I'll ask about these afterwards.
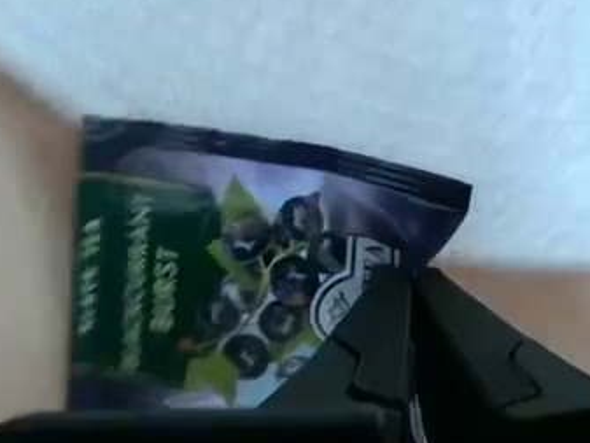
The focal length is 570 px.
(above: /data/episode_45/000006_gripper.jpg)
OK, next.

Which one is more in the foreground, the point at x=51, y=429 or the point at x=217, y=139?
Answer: the point at x=51, y=429
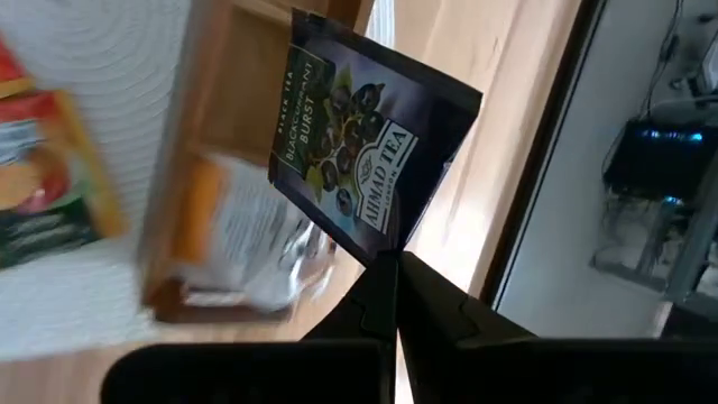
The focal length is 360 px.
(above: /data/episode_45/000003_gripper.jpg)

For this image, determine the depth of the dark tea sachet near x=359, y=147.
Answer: 11.1 centimeters
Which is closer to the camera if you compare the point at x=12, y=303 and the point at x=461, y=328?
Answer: the point at x=461, y=328
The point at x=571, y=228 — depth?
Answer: 223.2 centimeters
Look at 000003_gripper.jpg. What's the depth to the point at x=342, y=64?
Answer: 10.9 centimeters
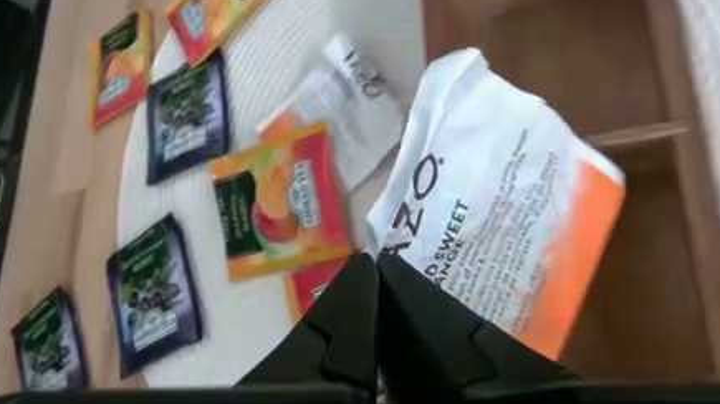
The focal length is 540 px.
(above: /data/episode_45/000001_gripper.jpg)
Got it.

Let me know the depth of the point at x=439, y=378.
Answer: 6.7 centimeters
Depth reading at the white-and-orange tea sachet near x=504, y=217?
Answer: 12.0 centimeters
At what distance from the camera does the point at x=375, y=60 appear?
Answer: 26.4 centimeters
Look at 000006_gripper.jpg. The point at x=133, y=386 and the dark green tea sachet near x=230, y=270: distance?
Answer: 3.3 centimeters
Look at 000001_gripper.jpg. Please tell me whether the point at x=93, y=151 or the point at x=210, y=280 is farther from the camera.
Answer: the point at x=93, y=151
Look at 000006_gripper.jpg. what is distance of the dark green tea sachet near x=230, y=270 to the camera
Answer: 12.3 centimeters
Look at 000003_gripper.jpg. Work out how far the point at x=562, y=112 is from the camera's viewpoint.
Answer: 38.9 centimeters
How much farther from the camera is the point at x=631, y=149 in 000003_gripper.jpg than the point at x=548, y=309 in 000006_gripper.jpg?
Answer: 220.9 centimeters
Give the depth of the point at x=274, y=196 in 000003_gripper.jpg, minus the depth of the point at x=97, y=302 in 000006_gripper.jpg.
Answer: 4.7 centimeters
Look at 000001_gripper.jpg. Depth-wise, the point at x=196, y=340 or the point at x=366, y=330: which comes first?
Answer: the point at x=366, y=330
